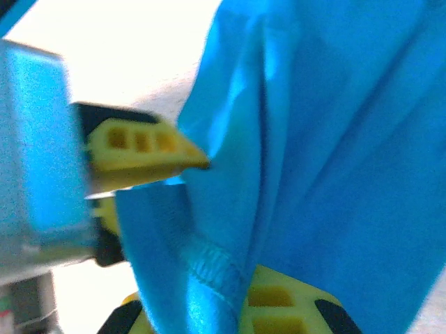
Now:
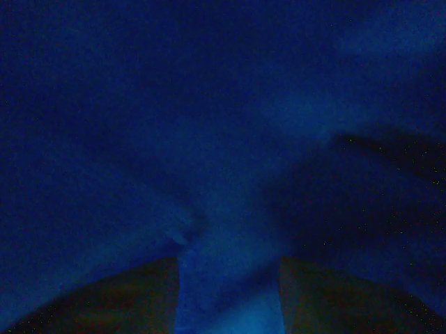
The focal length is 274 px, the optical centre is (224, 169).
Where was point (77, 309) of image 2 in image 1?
on the gripper
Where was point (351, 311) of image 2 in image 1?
on the gripper
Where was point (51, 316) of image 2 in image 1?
on the gripper
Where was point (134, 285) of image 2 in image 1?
on the gripper
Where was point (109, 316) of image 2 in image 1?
on the gripper
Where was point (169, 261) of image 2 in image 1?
on the gripper
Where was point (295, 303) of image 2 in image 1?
on the gripper
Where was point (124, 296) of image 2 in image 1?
on the gripper
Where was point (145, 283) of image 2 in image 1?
on the gripper
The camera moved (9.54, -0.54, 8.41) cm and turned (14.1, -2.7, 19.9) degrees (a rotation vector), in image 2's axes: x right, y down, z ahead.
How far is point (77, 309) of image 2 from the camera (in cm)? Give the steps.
In image 1: it moves with the camera, so can't triangulate
Depth by eye: about 6.0 cm
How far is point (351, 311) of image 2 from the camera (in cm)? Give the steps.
In image 1: it moves with the camera, so can't triangulate
Depth by eye: about 5.9 cm
